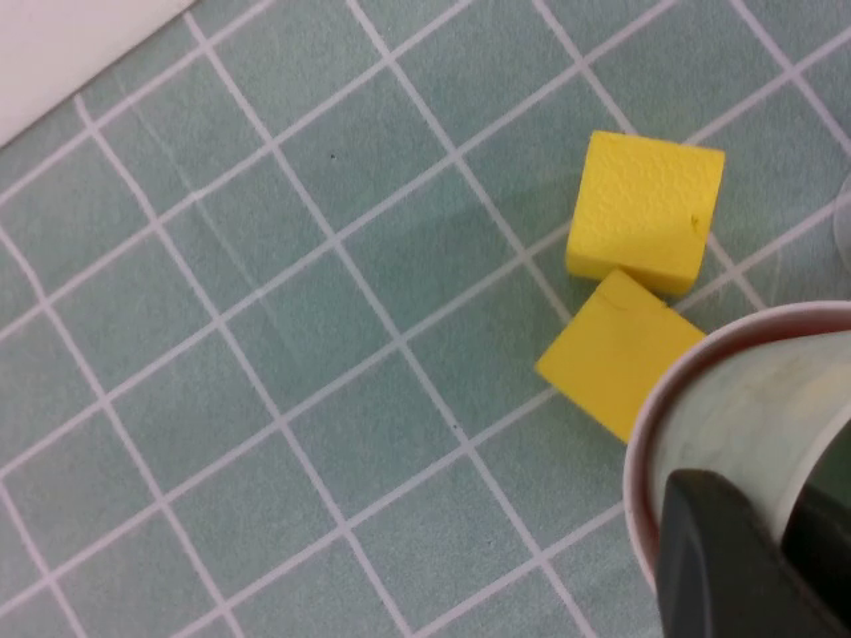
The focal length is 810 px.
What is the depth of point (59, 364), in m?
0.302
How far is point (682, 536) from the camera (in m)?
0.108
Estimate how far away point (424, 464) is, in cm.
27.4
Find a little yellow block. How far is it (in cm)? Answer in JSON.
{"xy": [648, 192], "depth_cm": 23.1}
